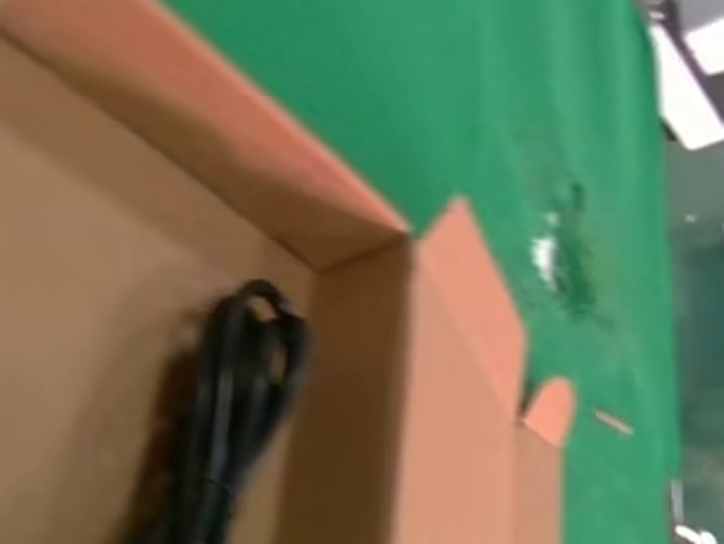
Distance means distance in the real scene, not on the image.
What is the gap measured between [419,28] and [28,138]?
0.979 ft

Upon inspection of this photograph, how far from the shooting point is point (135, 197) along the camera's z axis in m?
0.325

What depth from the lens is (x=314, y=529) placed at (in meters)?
0.322

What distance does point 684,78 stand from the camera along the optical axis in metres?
2.924

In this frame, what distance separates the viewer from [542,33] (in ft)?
2.270

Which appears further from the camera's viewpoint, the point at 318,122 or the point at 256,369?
the point at 318,122

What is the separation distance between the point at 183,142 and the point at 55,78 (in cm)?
5.0

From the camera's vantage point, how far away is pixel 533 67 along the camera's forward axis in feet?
2.162

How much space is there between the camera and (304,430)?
350 millimetres

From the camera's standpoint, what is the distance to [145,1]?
290mm

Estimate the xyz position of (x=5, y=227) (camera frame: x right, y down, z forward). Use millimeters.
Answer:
(-112, -14, 278)

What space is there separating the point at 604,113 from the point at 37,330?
58.3cm

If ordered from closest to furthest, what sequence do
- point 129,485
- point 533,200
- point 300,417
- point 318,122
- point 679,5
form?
1. point 129,485
2. point 300,417
3. point 318,122
4. point 533,200
5. point 679,5

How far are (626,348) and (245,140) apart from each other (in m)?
0.415

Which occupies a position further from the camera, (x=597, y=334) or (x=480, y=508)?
(x=597, y=334)

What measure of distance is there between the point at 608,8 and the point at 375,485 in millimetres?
642

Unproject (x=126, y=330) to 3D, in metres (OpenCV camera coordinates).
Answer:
(-0.081, 0.020, 0.305)

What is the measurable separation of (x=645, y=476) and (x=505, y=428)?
21.1 cm

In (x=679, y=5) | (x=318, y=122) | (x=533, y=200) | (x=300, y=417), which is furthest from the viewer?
(x=679, y=5)

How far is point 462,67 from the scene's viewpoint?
0.569 metres

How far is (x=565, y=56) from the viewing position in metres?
0.716

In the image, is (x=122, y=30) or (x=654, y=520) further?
(x=654, y=520)

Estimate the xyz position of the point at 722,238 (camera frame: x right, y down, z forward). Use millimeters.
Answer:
(1540, -135, 3922)
